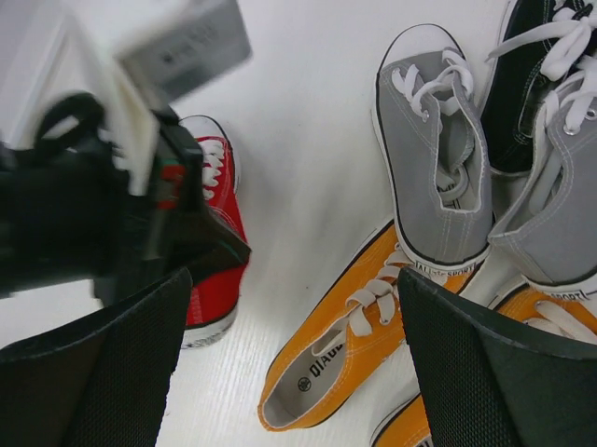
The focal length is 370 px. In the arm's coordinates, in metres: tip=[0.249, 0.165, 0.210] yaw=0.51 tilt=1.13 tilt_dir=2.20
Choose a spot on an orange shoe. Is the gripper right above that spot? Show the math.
Orange shoe: at (353, 330)
Where the gripper would land: (339, 296)
Offset right in the picture ~ 0.012 m
Offset up in the picture ~ -0.025 m
Picture right, in the arm's axes = (cos(yaw), sin(yaw)) = (cos(0.51), sin(0.51)) = (0.873, 0.488)
Picture up, in the arm's axes = (-sin(yaw), cos(yaw)) = (-0.488, 0.873)
Move = offset right * picture right + offset up * picture up = 0.012 * (0.873, 0.488) + (-0.025) * (-0.488, 0.873) = (0.023, -0.016) m
Goal = tip + move = (0.249, 0.165) + (0.023, -0.016) = (0.272, 0.149) m
Length of the move = sqrt(0.023**2 + (-0.016)**2) = 0.028 m
Lined up (within 0.02 m)? 0.028 >= 0.02, so no
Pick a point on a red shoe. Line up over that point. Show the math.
Red shoe: at (215, 298)
Where the gripper would land: (339, 296)
Offset right in the picture ~ -0.072 m
Offset up in the picture ~ -0.004 m
Picture right, in the arm's axes = (cos(yaw), sin(yaw)) = (cos(0.51), sin(0.51)) = (0.873, 0.488)
Picture up, in the arm's axes = (-sin(yaw), cos(yaw)) = (-0.488, 0.873)
Move = offset right * picture right + offset up * picture up = -0.072 * (0.873, 0.488) + (-0.004) * (-0.488, 0.873) = (-0.061, -0.039) m
Goal = tip + move = (0.249, 0.165) + (-0.061, -0.039) = (0.188, 0.126) m
Length of the move = sqrt((-0.061)**2 + (-0.039)**2) = 0.072 m
Lined up to begin with (within 0.02 m)? 0.072 >= 0.02, so no
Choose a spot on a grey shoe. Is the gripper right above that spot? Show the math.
Grey shoe: at (423, 112)
Where the gripper would land: (339, 296)
Offset right in the picture ~ 0.073 m
Offset up in the picture ~ 0.132 m
Picture right, in the arm's axes = (cos(yaw), sin(yaw)) = (cos(0.51), sin(0.51)) = (0.873, 0.488)
Picture up, in the arm's axes = (-sin(yaw), cos(yaw)) = (-0.488, 0.873)
Move = offset right * picture right + offset up * picture up = 0.073 * (0.873, 0.488) + 0.132 * (-0.488, 0.873) = (-0.001, 0.151) m
Goal = tip + move = (0.249, 0.165) + (-0.001, 0.151) = (0.248, 0.316) m
Length of the move = sqrt((-0.001)**2 + 0.151**2) = 0.151 m
Lined up (within 0.02 m)? 0.151 >= 0.02, so no
